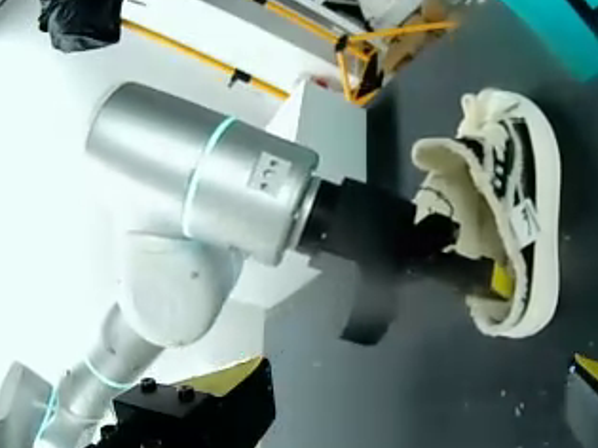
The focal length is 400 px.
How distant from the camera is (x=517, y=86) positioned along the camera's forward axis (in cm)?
40.8

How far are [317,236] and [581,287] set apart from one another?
22.6 centimetres

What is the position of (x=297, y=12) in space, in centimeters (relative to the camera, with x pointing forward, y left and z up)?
(232.0, 9.0, 132.9)

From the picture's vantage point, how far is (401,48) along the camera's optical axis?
2.233 metres

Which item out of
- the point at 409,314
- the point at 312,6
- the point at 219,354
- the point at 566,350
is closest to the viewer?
the point at 566,350

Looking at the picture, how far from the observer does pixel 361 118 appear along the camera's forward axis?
0.731 m

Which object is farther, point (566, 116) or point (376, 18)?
point (376, 18)

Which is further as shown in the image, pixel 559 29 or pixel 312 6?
pixel 312 6

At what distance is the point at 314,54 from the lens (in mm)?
2321

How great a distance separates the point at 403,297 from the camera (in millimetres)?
491

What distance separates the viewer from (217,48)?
2266mm

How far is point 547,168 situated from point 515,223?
3.21 inches

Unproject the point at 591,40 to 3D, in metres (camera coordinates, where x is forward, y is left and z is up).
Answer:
(0.273, -0.259, 0.179)

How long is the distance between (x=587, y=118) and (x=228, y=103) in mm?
2053

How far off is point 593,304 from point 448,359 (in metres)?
0.174

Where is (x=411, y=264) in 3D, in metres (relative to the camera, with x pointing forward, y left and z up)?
(0.290, -0.083, -0.031)

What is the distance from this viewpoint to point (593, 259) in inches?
10.64

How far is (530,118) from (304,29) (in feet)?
7.567

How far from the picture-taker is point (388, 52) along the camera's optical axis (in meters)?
2.367

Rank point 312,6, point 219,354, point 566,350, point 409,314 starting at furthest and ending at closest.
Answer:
1. point 312,6
2. point 219,354
3. point 409,314
4. point 566,350

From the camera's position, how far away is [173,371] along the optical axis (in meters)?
1.525

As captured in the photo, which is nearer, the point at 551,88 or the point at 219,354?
the point at 551,88

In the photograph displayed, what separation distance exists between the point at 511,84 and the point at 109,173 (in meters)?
0.443
